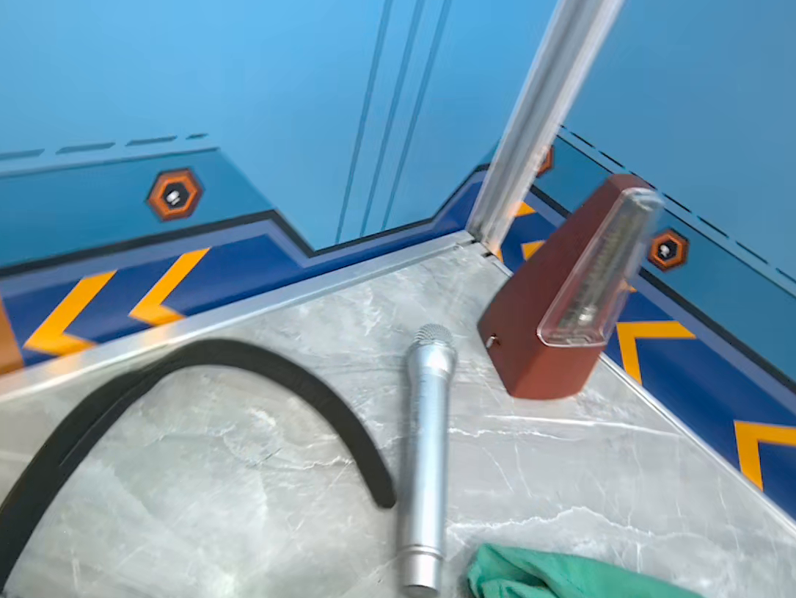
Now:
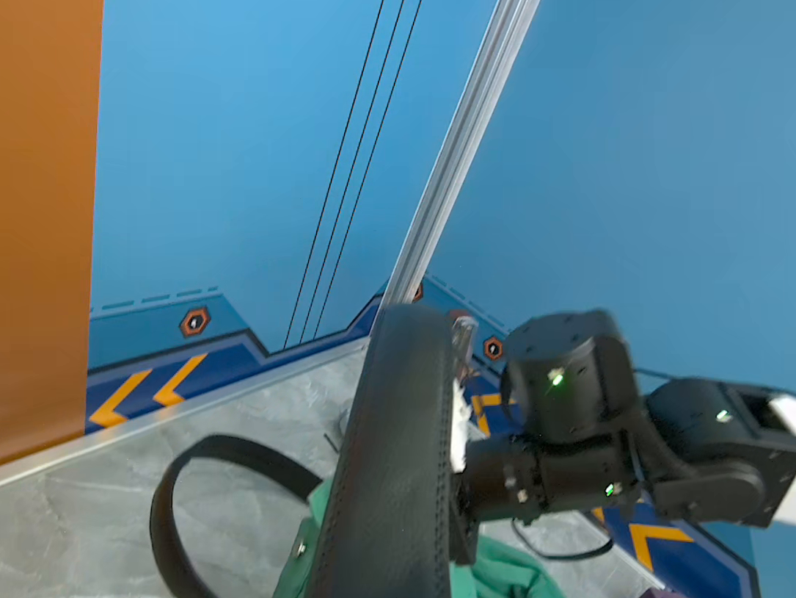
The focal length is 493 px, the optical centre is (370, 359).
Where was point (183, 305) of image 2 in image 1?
[146, 163]
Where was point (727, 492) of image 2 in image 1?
moved
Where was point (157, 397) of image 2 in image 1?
[136, 313]
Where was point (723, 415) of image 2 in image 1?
moved
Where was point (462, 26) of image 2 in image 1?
out of view
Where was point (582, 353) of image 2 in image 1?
moved
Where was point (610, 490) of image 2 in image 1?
moved
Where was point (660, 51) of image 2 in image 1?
out of view
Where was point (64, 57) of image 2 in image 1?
out of view
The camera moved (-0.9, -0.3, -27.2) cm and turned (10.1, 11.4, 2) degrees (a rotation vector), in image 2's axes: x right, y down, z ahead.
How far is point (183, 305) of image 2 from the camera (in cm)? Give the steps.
In image 1: (146, 163)
Lens distortion: small, but non-square pixels can throw off triangulation
Depth ≈ 61.7 cm
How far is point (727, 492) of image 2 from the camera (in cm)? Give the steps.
In image 1: it moved, so can't triangulate
Depth ≈ 28.2 cm
